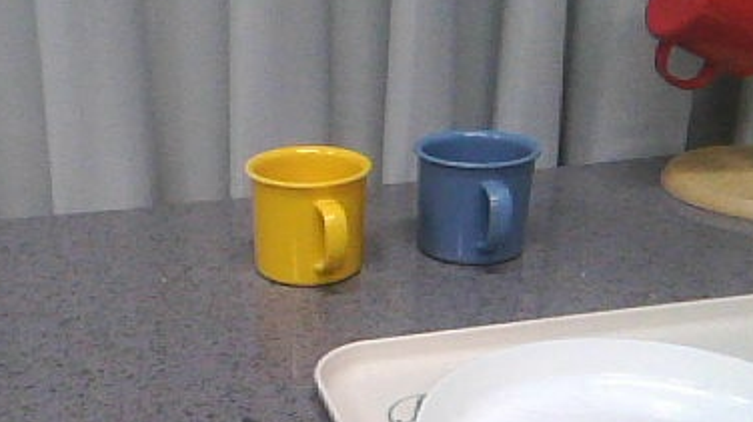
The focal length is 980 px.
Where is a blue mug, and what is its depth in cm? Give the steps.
Location: (475, 173)
Edges: (419, 197), (529, 197)
Span in the image = 529 − 419 = 110 px
Actual span ≈ 6.6 cm
Depth = focal length × actual span ÷ span in the image = 980 × 6.6 ÷ 110 = 58.8 cm
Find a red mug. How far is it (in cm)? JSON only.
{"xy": [727, 5], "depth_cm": 61.5}
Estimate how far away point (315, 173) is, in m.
0.616
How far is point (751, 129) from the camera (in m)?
0.809
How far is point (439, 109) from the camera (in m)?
0.756
